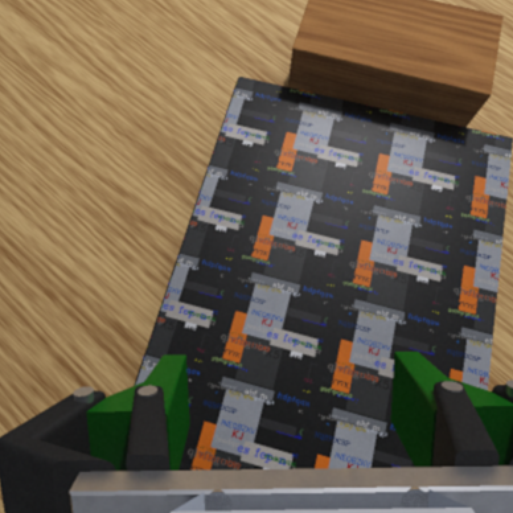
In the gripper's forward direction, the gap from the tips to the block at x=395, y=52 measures 12.7 centimetres.
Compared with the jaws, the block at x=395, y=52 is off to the right.
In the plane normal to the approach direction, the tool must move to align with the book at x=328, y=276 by 2.6 centimetres right and 1.1 centimetres up.
